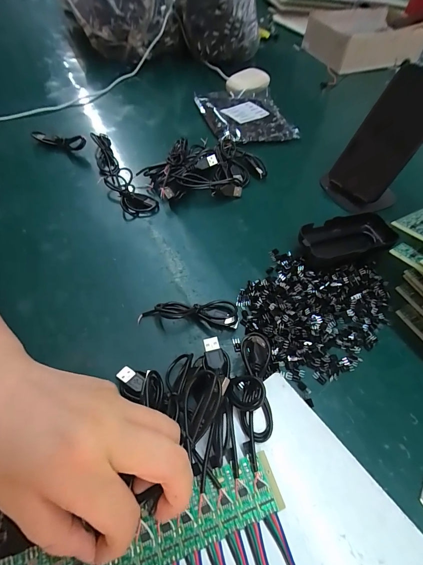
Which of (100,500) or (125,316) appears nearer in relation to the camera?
(100,500)

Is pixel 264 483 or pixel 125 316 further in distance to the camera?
pixel 125 316

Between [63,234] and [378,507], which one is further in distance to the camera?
[63,234]

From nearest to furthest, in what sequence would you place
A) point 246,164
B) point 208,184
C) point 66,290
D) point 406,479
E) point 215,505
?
point 215,505 → point 406,479 → point 66,290 → point 208,184 → point 246,164

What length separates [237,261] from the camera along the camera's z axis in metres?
0.329

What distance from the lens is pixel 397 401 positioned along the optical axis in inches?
10.03

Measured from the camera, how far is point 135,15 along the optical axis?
0.578m

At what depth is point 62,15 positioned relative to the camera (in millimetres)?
656

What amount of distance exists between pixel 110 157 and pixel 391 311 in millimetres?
411

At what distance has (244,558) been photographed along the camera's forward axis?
166mm

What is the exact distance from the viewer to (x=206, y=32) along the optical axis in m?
0.597

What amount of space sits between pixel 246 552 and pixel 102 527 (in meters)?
0.087

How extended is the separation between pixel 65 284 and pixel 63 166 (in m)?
0.210

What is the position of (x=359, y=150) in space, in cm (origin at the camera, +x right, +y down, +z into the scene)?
(19.3, -17.2, 38.4)

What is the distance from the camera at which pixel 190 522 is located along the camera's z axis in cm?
17.2

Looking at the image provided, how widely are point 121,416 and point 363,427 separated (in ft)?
0.658

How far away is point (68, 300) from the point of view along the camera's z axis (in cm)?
28.7

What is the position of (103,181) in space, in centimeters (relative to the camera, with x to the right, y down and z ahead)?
(-14.0, -13.1, 38.2)

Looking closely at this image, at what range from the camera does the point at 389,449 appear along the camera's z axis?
0.233 m

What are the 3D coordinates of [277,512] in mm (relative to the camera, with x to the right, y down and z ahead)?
(40, 139, 178)

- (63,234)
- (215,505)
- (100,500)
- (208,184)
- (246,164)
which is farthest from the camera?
(246,164)

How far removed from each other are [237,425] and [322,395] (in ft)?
0.307

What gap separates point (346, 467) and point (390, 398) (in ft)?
0.309
